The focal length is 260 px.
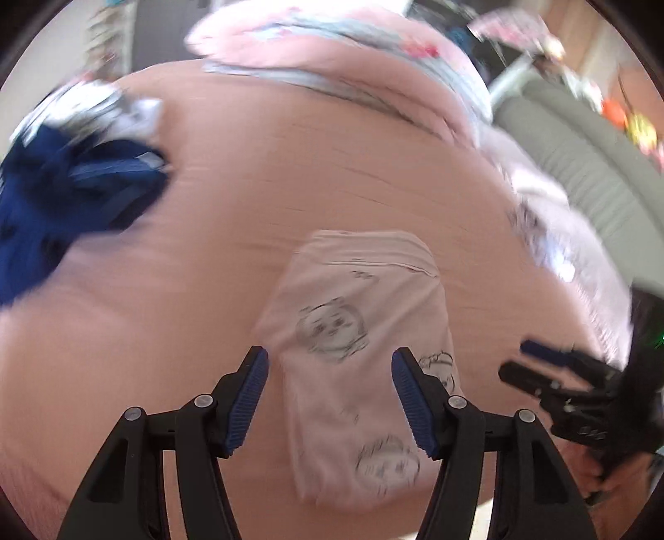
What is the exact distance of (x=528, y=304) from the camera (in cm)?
29.0

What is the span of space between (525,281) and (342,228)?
0.311 meters

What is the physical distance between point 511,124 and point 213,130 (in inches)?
52.24

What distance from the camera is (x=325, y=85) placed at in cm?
51.2

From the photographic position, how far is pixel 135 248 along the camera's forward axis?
0.175 m

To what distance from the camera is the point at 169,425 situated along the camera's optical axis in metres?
0.062

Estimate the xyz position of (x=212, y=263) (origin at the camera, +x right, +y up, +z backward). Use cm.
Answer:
(-9.4, 1.5, -19.1)

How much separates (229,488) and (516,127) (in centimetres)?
149.1

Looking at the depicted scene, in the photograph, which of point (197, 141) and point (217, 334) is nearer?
point (217, 334)

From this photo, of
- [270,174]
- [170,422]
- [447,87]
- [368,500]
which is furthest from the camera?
[447,87]

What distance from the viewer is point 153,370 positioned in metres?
0.135

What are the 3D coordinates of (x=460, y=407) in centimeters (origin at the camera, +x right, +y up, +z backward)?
(4.3, -4.0, -6.8)

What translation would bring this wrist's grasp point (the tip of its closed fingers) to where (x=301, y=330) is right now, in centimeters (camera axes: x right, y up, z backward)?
(-1.9, 0.2, -4.2)

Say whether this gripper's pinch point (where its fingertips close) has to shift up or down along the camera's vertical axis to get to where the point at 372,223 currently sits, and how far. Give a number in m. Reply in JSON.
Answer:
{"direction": "up", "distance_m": 0.099}

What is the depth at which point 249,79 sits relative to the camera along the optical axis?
480 millimetres

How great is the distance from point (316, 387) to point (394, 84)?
654mm

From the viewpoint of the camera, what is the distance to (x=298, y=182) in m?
0.277

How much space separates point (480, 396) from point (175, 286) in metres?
0.277

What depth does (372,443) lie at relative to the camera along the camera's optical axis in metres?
0.138

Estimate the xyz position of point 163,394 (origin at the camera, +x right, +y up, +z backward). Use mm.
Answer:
(-107, -72, -129)

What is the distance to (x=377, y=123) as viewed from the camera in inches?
19.10

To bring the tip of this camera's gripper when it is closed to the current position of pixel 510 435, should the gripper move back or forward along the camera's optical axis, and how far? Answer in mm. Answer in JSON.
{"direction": "back", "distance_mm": 75}

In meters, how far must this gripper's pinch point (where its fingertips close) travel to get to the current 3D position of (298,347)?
0.042

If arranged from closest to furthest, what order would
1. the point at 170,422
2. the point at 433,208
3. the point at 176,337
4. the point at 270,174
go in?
the point at 170,422 < the point at 176,337 < the point at 270,174 < the point at 433,208

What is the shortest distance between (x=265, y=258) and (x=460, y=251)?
238 mm

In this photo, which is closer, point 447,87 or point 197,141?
point 197,141

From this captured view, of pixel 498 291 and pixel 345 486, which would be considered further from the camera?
pixel 498 291
